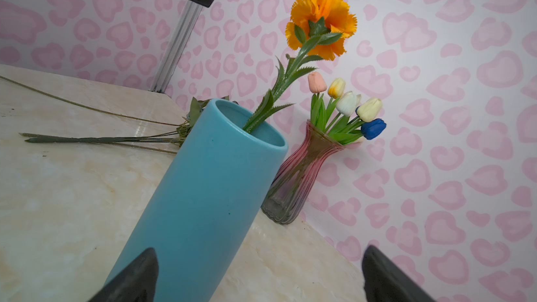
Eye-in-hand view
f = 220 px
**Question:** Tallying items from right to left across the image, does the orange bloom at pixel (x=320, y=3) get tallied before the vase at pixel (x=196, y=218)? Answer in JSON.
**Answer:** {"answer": "yes"}

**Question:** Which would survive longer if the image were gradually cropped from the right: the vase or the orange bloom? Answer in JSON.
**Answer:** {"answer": "the vase"}

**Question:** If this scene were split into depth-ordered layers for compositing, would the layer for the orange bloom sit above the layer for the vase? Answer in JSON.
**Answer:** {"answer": "no"}

